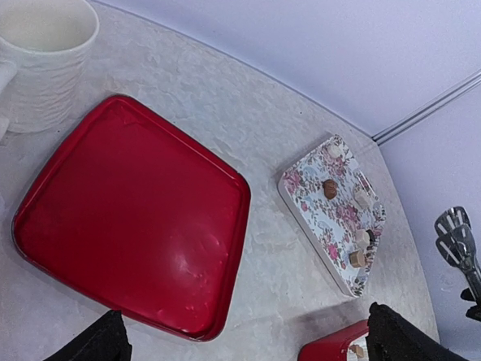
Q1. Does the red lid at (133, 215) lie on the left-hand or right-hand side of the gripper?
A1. left

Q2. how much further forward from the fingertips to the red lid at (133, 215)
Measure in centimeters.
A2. 13.2 cm

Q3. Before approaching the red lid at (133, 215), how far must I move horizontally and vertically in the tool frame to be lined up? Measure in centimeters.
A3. left by 9.3 cm; down by 3.6 cm

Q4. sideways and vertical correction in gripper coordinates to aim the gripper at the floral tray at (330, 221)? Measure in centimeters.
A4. right by 13.4 cm; down by 15.1 cm

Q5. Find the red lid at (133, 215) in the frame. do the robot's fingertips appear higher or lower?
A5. lower

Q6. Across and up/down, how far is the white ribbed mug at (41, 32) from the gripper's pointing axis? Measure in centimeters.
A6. left by 17.7 cm; up by 12.7 cm

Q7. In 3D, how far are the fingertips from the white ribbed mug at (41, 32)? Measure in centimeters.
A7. 27.1 cm

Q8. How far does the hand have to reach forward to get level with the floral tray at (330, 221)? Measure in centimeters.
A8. 29.6 cm

